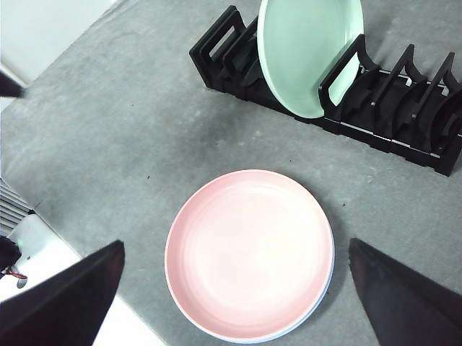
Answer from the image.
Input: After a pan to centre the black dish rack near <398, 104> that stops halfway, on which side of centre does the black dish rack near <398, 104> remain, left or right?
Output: right
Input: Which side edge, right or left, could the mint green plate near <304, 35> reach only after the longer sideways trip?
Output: left
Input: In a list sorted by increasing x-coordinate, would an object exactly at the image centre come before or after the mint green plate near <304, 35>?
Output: before
